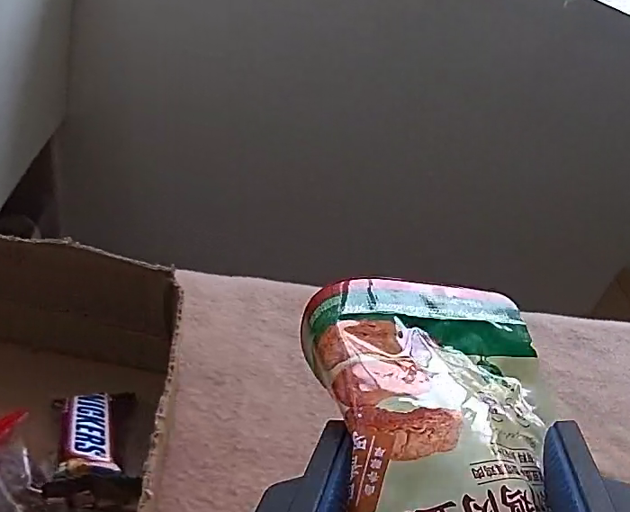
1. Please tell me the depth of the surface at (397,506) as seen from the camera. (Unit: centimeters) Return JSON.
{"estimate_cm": 9}
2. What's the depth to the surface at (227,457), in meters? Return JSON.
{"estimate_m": 0.25}
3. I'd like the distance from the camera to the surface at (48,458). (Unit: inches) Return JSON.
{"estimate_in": 9}
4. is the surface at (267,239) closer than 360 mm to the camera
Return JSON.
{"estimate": false}
